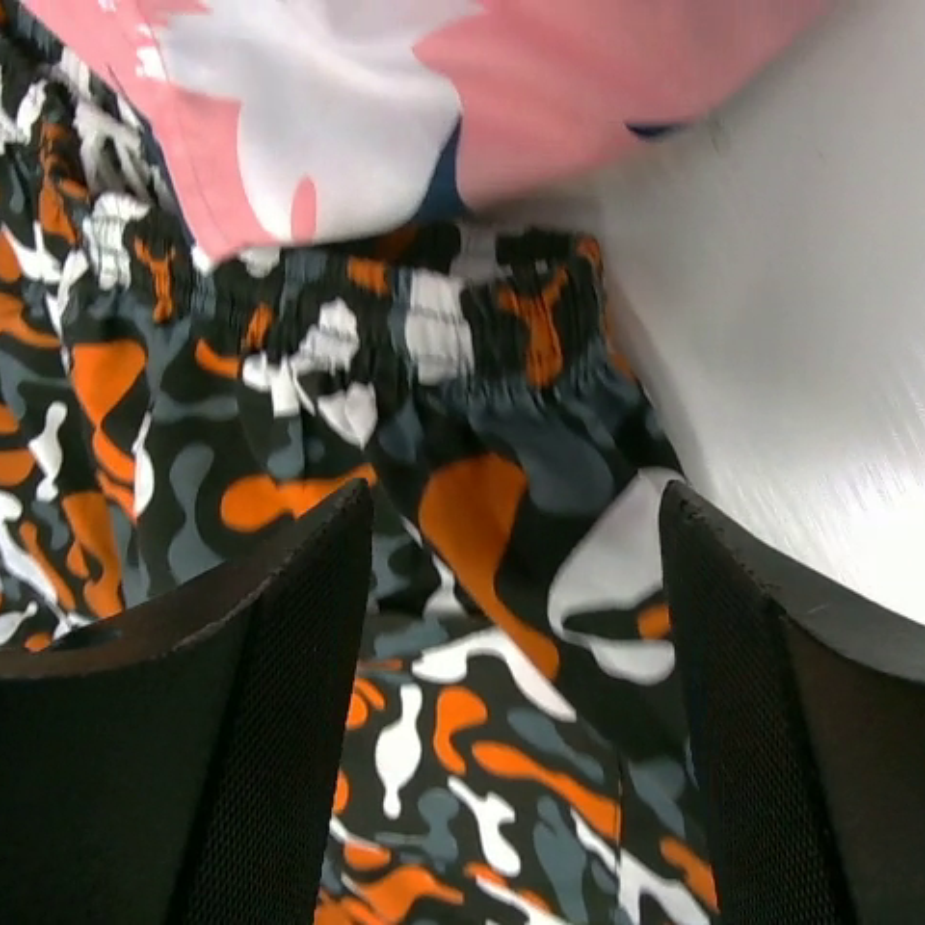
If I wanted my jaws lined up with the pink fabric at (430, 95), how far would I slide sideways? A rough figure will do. 13 mm left
